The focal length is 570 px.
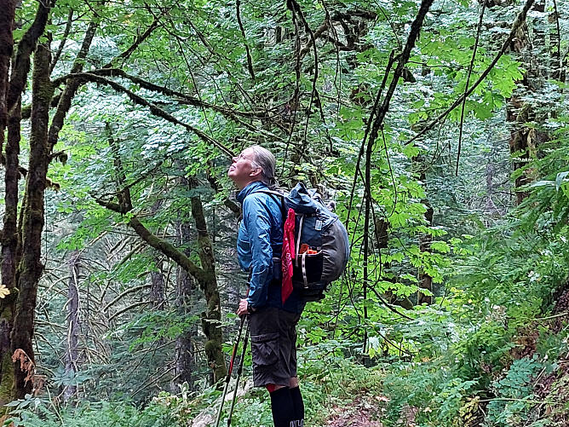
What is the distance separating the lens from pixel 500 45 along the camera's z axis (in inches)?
277

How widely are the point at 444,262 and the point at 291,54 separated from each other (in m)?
3.85

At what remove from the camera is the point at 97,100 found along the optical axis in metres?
10.8

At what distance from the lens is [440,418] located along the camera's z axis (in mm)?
4051

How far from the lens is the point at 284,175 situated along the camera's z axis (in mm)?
6241

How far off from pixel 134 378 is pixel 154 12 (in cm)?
1067

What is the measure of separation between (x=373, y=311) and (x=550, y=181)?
5713 mm

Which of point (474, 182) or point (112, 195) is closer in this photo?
point (112, 195)

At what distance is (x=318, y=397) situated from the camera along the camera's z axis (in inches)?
304

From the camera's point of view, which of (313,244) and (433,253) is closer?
(313,244)

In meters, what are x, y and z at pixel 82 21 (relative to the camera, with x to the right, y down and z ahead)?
(-3.31, -3.12, 9.26)

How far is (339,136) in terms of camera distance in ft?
24.0

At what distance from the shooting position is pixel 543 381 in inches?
135

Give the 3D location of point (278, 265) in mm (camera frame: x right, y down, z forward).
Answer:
(-51, 396, 4325)

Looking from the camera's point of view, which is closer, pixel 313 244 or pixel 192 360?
pixel 313 244

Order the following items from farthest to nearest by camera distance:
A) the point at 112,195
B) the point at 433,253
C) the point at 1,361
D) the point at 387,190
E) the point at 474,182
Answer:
the point at 474,182
the point at 112,195
the point at 433,253
the point at 387,190
the point at 1,361

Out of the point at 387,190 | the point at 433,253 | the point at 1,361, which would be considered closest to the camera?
the point at 1,361

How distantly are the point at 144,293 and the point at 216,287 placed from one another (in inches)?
233

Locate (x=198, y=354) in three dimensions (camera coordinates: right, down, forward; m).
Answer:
(-2.30, 3.76, 15.09)

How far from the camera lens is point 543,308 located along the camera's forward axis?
4.25 metres

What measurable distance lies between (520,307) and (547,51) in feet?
19.7

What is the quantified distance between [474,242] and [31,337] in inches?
189

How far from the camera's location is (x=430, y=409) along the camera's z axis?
14.4 feet
